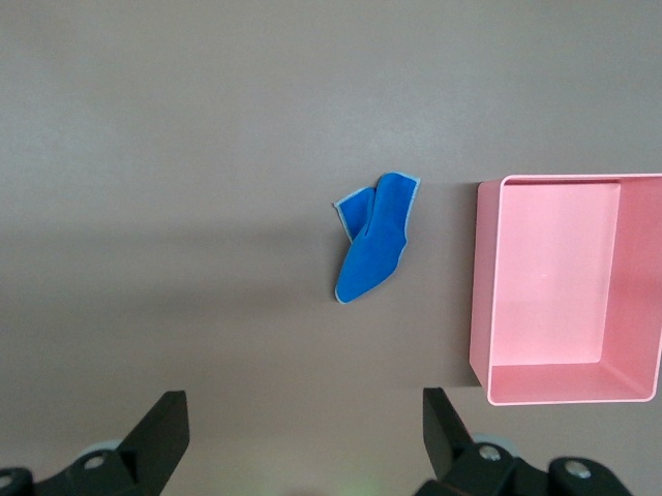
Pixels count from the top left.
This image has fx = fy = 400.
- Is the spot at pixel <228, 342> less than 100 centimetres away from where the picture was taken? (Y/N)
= Y
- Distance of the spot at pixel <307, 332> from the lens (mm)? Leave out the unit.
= 647
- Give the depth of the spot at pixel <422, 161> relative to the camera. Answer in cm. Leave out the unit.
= 60.1
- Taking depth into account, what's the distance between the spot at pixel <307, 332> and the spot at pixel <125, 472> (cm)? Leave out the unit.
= 55.0
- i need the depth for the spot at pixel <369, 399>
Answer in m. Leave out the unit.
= 0.671
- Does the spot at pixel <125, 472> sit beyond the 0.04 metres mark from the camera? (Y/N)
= Y
